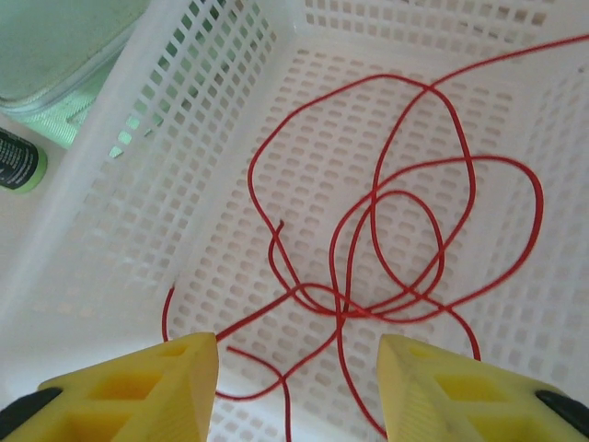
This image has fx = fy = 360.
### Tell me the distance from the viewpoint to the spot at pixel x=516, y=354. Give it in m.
0.162

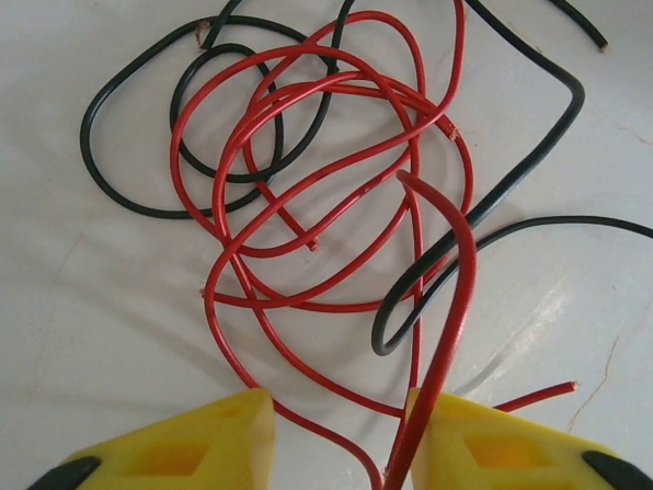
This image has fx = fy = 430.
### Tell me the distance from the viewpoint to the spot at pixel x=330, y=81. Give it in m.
0.151

